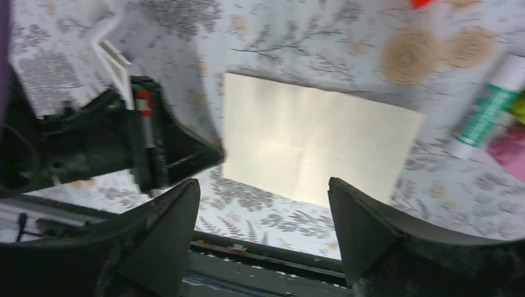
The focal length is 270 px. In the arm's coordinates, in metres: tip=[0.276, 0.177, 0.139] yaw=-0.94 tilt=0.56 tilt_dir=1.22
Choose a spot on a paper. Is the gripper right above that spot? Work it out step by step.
Paper: at (307, 134)
Going straight down, the gripper lands at: (310, 117)
Gap right in the picture ≈ -0.001 m
Gap up in the picture ≈ -0.019 m
Picture right, in the arm's axes = (cos(yaw), sin(yaw)) = (cos(-0.94), sin(-0.94)) = (0.590, -0.808)
Picture up, in the arm's axes = (-sin(yaw), cos(yaw)) = (0.808, 0.590)
Move = gap right × picture right + gap up × picture up = -0.001 × (0.590, -0.808) + (-0.019) × (0.808, 0.590) = (-0.016, -0.010) m
New position = tip + move = (0.276, 0.177) + (-0.016, -0.010) = (0.260, 0.167) m
Length of the move = √((-0.016)² + (-0.010)²) = 0.019 m
Lined up (within 0.02 m)? 0.019 < 0.02, so yes
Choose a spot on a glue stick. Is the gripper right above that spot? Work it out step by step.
Glue stick: at (506, 83)
Going straight down, the gripper lands at: (310, 117)
Gap right in the picture ≈ 0.144 m
Gap up in the picture ≈ 0.043 m
Picture right, in the arm's axes = (cos(yaw), sin(yaw)) = (cos(-0.94), sin(-0.94)) = (0.590, -0.808)
Picture up, in the arm's axes = (-sin(yaw), cos(yaw)) = (0.808, 0.590)
Move = gap right × picture right + gap up × picture up = 0.144 × (0.590, -0.808) + 0.043 × (0.808, 0.590) = (0.120, -0.091) m
New position = tip + move = (0.276, 0.177) + (0.120, -0.091) = (0.396, 0.086) m
Length of the move = √(0.120² + (-0.091)²) = 0.151 m
Lined up (within 0.02 m)? 0.151 ≥ 0.02, so no
